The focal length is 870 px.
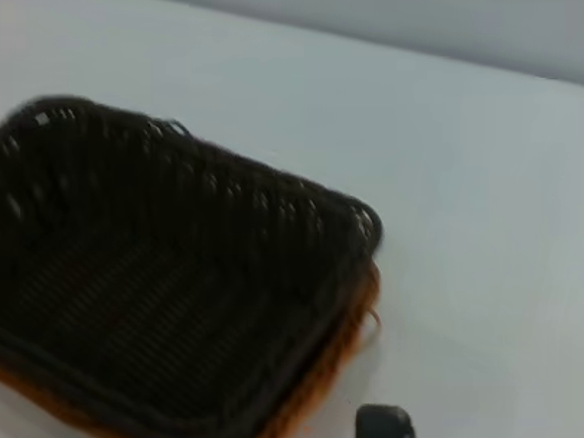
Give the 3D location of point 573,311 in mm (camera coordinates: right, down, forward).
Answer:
(210, 70, 656)

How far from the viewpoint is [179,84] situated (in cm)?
84.2

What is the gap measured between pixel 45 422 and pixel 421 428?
0.260m

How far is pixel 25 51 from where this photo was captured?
88.5cm

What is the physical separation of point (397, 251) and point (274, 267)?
117 mm

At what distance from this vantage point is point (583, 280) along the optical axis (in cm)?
67.5

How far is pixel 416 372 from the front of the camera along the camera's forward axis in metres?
0.627

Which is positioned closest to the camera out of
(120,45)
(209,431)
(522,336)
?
(209,431)

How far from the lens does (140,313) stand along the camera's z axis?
643 millimetres

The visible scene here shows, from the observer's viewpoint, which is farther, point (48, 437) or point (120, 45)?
point (120, 45)

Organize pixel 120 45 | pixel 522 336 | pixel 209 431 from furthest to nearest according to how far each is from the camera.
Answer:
pixel 120 45 → pixel 522 336 → pixel 209 431

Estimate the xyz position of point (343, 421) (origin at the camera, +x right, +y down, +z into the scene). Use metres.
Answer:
(0.036, 0.140, 0.605)

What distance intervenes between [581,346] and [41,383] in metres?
0.379

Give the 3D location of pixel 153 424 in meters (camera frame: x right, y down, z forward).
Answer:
(-0.072, 0.107, 0.456)

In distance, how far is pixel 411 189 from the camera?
0.741 meters

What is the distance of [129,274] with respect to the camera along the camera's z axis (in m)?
0.668

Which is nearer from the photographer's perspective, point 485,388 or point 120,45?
point 485,388

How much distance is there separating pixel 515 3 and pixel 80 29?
0.433 m

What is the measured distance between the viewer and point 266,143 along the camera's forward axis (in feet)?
2.571

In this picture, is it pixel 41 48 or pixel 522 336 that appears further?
pixel 41 48

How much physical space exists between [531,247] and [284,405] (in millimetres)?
279

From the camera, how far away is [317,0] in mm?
920

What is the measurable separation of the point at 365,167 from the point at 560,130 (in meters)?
0.179
